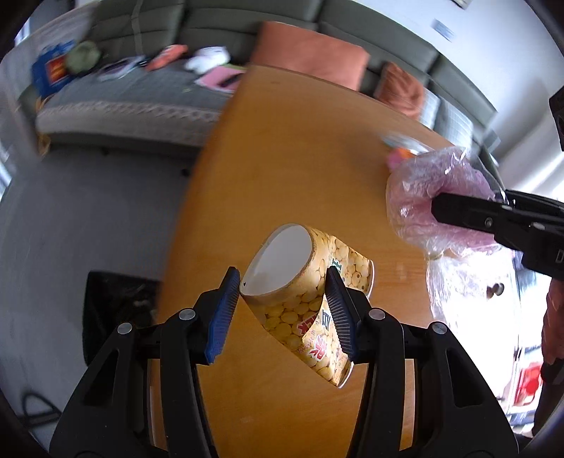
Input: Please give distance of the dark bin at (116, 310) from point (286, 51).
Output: 131.5 centimeters
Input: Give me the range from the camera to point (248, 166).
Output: 25.0 centimeters
